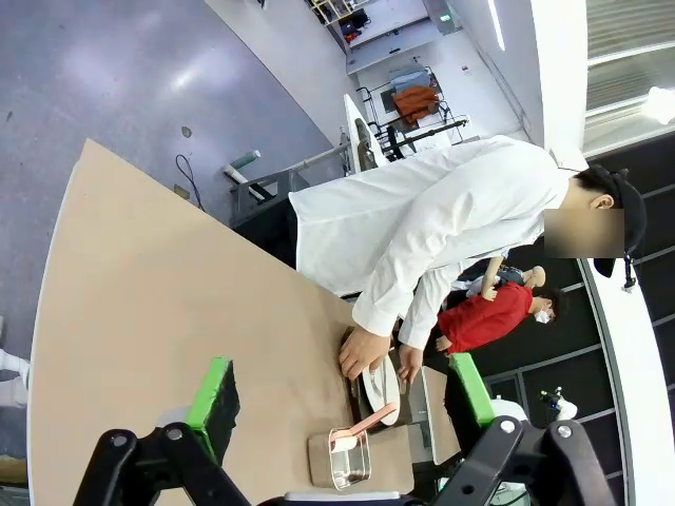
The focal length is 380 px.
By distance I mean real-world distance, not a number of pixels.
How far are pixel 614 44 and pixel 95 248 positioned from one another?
13.866ft

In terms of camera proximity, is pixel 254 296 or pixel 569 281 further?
pixel 569 281

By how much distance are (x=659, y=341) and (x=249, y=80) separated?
4.725 meters

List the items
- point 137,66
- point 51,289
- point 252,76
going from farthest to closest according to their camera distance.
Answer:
point 252,76
point 137,66
point 51,289

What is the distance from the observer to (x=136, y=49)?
1530 mm

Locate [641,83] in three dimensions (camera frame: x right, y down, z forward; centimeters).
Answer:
(342.7, -196.7, 297.2)

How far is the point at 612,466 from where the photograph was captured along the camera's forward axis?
2.987 m

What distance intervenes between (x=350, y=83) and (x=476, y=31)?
6.209ft

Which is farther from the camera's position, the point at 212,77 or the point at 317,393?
the point at 212,77

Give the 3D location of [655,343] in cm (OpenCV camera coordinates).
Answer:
(345.6, 91.2, 304.2)

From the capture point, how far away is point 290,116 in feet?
10.094

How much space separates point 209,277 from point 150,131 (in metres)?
1.297

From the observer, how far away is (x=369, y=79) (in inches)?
193.52

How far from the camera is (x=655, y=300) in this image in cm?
318.5

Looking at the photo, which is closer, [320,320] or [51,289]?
[51,289]

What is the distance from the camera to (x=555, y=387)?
145.97 inches

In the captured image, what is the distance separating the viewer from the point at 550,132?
366.3 cm

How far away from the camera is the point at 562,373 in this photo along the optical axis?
12.208ft

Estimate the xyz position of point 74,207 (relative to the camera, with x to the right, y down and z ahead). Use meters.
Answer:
(-0.315, -0.062, 0.383)

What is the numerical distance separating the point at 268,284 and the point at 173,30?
197.7 cm

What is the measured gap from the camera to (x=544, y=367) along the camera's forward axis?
3.851 metres

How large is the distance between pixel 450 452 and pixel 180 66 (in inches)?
108.65

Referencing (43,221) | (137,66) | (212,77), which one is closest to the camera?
(43,221)
